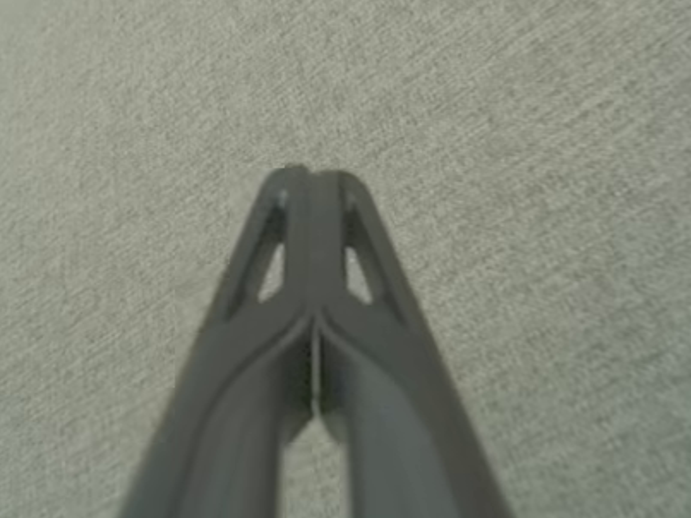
Give the depth of the surface at (403,0) relative to the camera. A rough figure will do.
Answer: 8 inches
depth from camera for the surface at (348,333)
A rough figure will do.
Answer: 3 inches
Please determine whether the surface at (312,331) is closer to the camera than the surface at (155,7).
Answer: yep
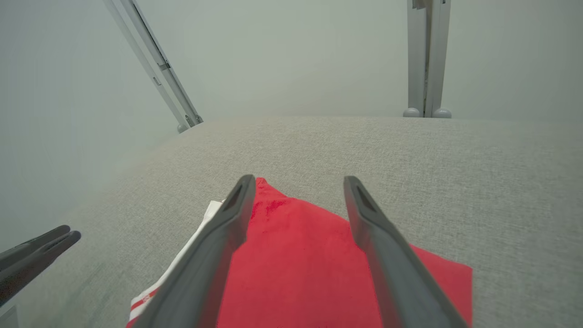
Give the depth of the surface at (348,314) relative to the camera. A rough figure will do.
Answer: 5 inches
depth from camera for the surface at (513,76)
A rough figure will do.
Answer: 17 inches
Please determine whether the surface at (253,11) is closer to the camera than the surface at (180,77).
Answer: yep
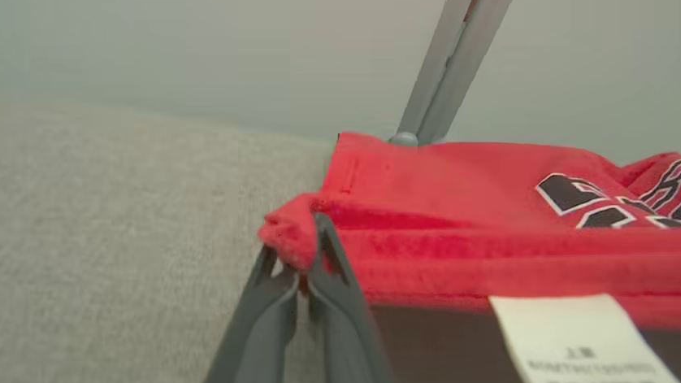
Give the depth of the surface at (147,58) relative to the camera. A rough figure will do.
Answer: 19 inches
depth from camera for the surface at (338,82)
A rough figure will do.
Answer: 21 inches
Please determine whether the surface at (207,268) is closer to the camera than the surface at (106,142).
Answer: yep
